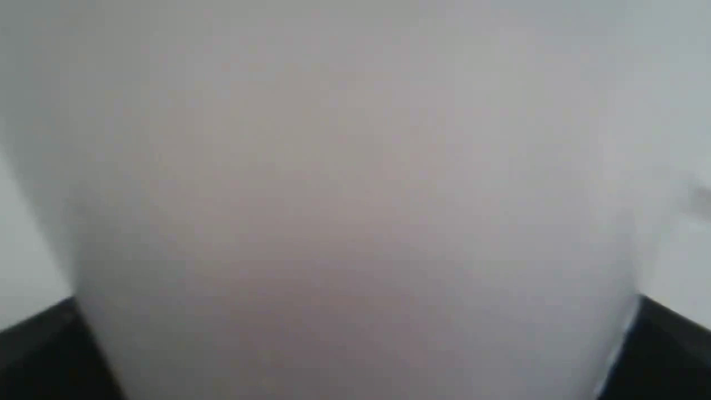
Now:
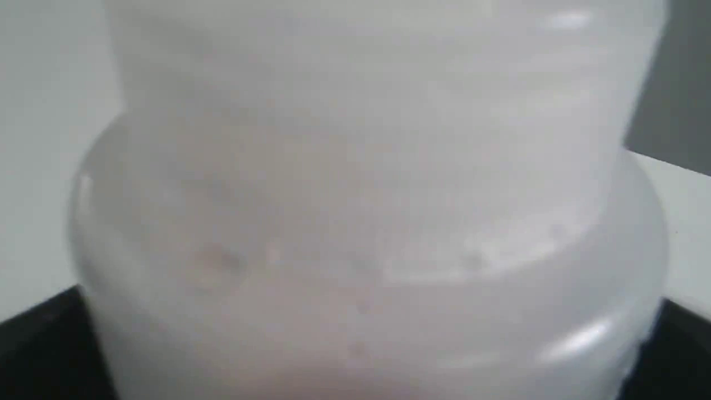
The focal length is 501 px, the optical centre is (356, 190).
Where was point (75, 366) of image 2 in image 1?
on the gripper
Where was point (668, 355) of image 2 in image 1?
on the gripper
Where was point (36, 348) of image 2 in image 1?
on the gripper
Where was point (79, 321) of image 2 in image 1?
on the gripper
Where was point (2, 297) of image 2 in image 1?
out of view
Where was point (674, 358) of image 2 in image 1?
on the gripper
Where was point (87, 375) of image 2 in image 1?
on the gripper
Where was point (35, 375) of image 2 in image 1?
on the gripper
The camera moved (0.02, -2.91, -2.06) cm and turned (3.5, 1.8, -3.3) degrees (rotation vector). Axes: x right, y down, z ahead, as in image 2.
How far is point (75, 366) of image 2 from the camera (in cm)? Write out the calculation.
Match in image 1: it moves with the camera, so can't triangulate
Estimated depth ~ 9.1 cm
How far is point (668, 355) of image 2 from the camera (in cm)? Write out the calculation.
Match in image 1: it moves with the camera, so can't triangulate
Estimated depth ~ 8.5 cm
